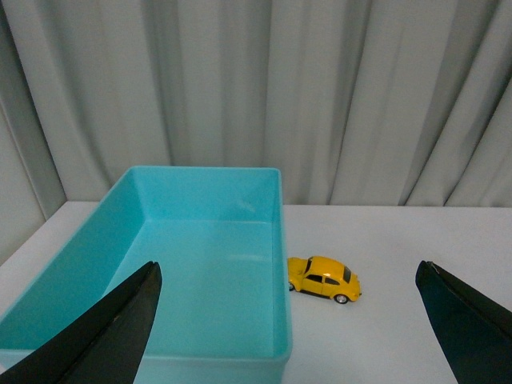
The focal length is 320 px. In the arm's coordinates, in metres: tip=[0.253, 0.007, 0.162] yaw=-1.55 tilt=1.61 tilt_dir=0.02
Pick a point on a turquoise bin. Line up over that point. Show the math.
Turquoise bin: pixel (120, 239)
Where the gripper would land: below the picture
Gap right in the picture: about -0.201 m
Gap up in the picture: about 0.299 m
Picture right, in the arm's axes = (cos(yaw), sin(yaw)) = (cos(-1.55), sin(-1.55)) = (0.021, -1.000)
Picture up, in the arm's axes = (-sin(yaw), cos(yaw)) = (1.000, 0.021)
Move = gap right * picture right + gap up * picture up = -0.201 * (0.021, -1.000) + 0.299 * (1.000, 0.021) = (0.295, 0.207) m
Goal = tip + move = (0.253, 0.007) + (0.295, 0.207) = (0.548, 0.214) m
Distance to move = sqrt(0.295^2 + 0.207^2) = 0.360 m
Lined up already (within 0.02 m)? 0.360 >= 0.02, so no
